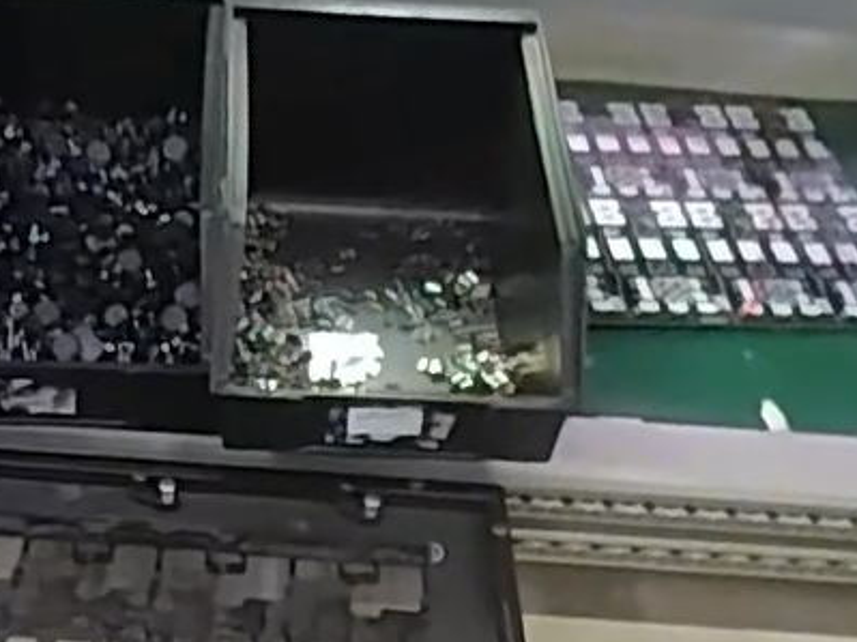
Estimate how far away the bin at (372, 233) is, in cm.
57.7
